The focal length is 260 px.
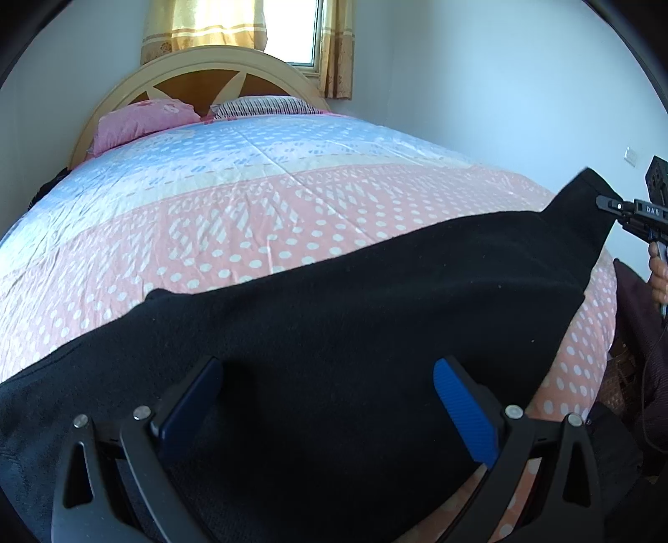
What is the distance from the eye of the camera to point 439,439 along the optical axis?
92mm

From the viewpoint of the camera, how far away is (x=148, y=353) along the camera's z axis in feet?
0.35

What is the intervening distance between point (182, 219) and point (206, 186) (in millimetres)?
97

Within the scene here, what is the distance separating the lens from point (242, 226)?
0.760 ft

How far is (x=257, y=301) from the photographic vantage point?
133 millimetres

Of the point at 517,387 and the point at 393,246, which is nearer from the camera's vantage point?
the point at 517,387

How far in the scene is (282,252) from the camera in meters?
0.20

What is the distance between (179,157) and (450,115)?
1791 millimetres

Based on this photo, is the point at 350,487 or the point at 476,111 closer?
the point at 350,487

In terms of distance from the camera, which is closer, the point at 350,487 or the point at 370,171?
the point at 350,487

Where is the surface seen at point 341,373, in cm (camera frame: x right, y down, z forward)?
(0.7, 4.0, 11.1)

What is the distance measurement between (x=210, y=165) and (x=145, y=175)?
0.14 meters

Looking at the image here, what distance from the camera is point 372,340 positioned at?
0.403ft

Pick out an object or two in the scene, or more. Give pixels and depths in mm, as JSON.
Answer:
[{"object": "bed", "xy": [251, 201], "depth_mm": 275}]

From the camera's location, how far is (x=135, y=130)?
0.80 meters

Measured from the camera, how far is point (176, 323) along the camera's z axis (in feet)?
0.39

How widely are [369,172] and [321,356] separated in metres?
0.34

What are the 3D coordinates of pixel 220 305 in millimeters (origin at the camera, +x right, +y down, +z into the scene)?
(-56, 11, 127)
